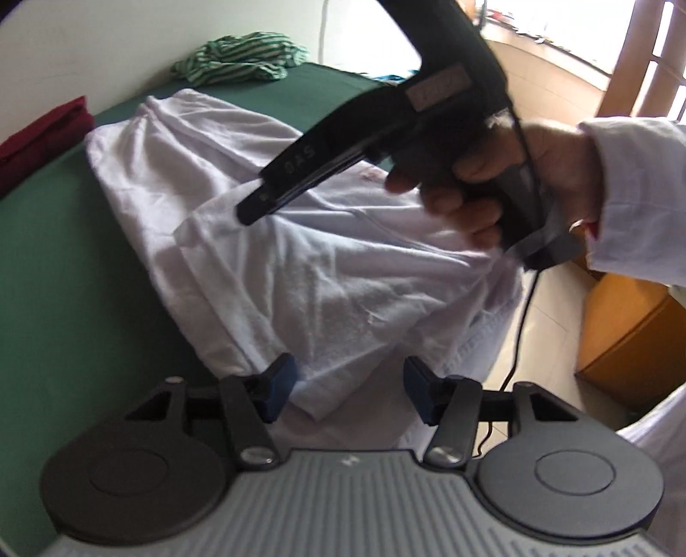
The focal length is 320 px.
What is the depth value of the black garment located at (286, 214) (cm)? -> The camera can't see the black garment from here.
Give the depth of the spot at (207, 359) relative to the camera. Report lengths in cm. -> Approximately 15.9 cm
Point to a white garment. -> (299, 274)
